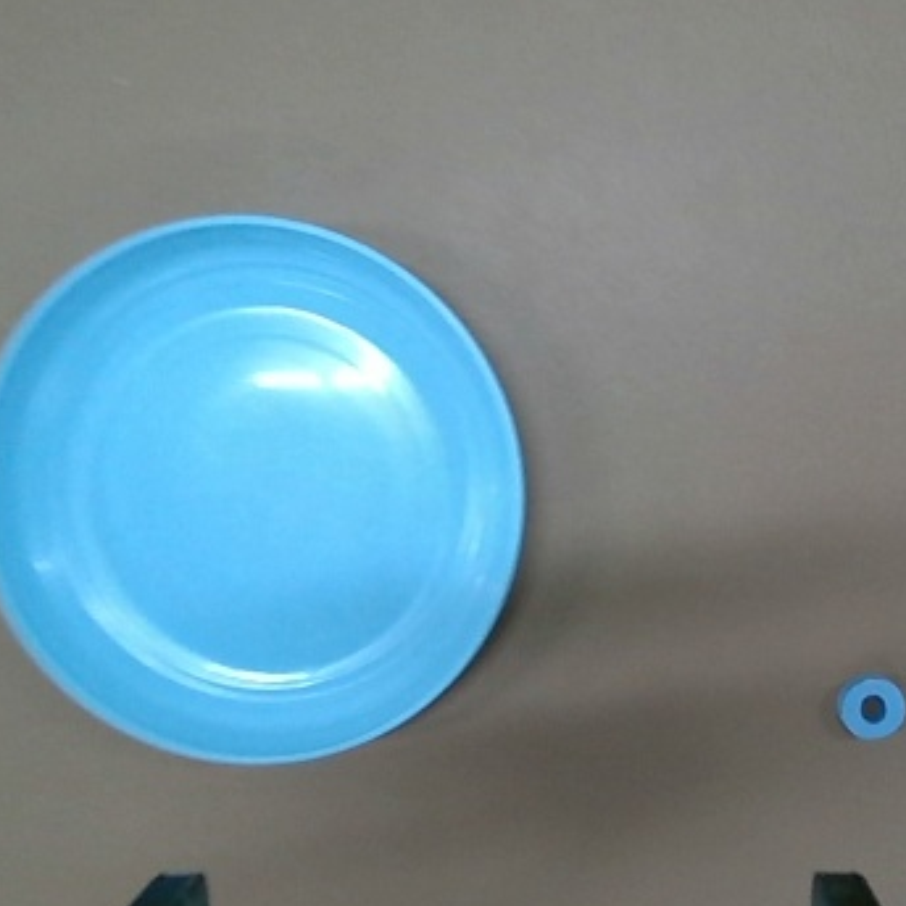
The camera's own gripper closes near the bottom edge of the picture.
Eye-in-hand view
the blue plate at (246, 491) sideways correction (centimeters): 11.5 left
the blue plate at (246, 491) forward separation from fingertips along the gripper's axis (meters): 0.226
